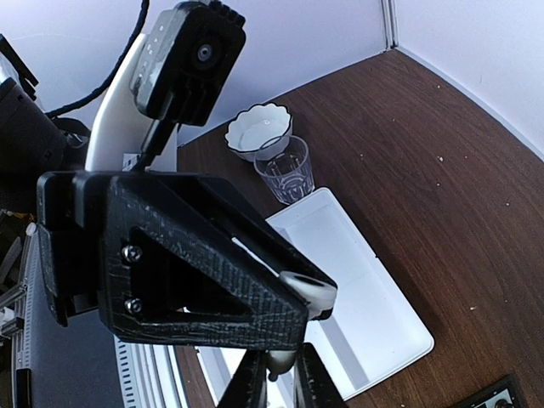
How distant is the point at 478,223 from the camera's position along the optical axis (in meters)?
0.355

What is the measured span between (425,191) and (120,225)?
1.425 ft

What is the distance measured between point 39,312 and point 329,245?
2.319 feet

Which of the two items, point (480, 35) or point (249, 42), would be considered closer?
point (480, 35)

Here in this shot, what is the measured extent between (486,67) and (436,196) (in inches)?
12.30

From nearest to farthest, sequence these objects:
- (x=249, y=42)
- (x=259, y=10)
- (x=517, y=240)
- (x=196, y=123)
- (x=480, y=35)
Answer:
(x=196, y=123) → (x=517, y=240) → (x=480, y=35) → (x=259, y=10) → (x=249, y=42)

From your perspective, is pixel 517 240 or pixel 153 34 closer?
pixel 153 34

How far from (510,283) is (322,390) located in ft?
1.275

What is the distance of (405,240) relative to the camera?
0.381 metres

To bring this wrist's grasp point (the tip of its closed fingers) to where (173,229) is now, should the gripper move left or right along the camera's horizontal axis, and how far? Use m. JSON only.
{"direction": "left", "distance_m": 0.032}

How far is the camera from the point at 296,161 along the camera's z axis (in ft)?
1.554

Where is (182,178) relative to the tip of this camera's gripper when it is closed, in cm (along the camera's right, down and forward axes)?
(-4.3, -6.5, 2.9)

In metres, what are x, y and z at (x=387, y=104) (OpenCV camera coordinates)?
(0.228, -0.199, 0.541)

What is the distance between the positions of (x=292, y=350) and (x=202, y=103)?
10.3 cm

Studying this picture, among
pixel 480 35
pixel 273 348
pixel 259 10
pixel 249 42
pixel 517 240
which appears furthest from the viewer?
pixel 249 42

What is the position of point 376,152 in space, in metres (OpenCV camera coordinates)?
(0.176, -0.087, 0.483)

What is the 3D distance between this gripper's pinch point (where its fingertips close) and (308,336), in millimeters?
286

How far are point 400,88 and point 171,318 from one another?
2.064 feet

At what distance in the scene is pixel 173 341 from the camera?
89 mm

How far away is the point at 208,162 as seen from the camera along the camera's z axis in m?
0.603

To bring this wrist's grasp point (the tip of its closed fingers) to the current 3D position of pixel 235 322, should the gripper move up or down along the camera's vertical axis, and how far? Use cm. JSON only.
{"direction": "up", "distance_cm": 1.8}

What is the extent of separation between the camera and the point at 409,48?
63.8 centimetres

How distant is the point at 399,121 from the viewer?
1.662 feet

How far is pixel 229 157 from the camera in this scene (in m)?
0.590

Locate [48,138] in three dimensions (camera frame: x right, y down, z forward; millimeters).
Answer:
(-130, -36, 127)

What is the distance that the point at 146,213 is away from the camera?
8.3cm

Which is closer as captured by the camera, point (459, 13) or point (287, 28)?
point (459, 13)
